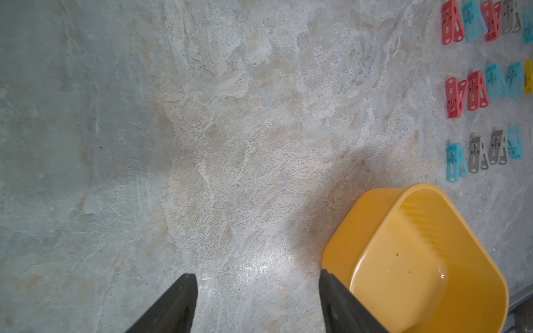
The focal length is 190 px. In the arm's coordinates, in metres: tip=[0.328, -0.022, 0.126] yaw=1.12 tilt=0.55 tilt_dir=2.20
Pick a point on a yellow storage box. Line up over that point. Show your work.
Yellow storage box: pixel (406, 253)
Spot straight below the gripper: (231, 224)
Gap right in the picture ≈ 0.251 m
Gap up in the picture ≈ -0.057 m
Picture right, in the arm's axes = (cos(yaw), sin(yaw)) = (cos(1.12), sin(1.12)) = (0.436, 0.900)
Picture up, in the arm's axes = (-sin(yaw), cos(yaw)) = (-0.900, 0.436)
Move = gap right × picture right + gap up × picture up = 0.251 × (0.436, 0.900) + (-0.057) × (-0.900, 0.436) = (0.161, 0.201) m
Goal = tip + move = (0.328, -0.022) + (0.161, 0.201) = (0.489, 0.179) m
Length of the move = √(0.161² + 0.201²) = 0.258 m
Lined up before moving (within 0.02 m)? 0.258 ≥ 0.02, so no
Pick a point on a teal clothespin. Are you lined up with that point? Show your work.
Teal clothespin: pixel (458, 169)
Spot straight below the gripper: (231, 224)
Gap right in the picture ≈ 0.351 m
Gap up in the picture ≈ 0.057 m
Picture right, in the arm's axes = (cos(yaw), sin(yaw)) = (cos(1.12), sin(1.12)) = (0.436, 0.900)
Picture up, in the arm's axes = (-sin(yaw), cos(yaw)) = (-0.900, 0.436)
Move = gap right × picture right + gap up × picture up = 0.351 × (0.436, 0.900) + 0.057 × (-0.900, 0.436) = (0.102, 0.341) m
Goal = tip + move = (0.328, -0.022) + (0.102, 0.341) = (0.430, 0.319) m
Length of the move = √(0.102² + 0.341²) = 0.356 m
Lined up (within 0.02 m)? 0.356 ≥ 0.02, so no
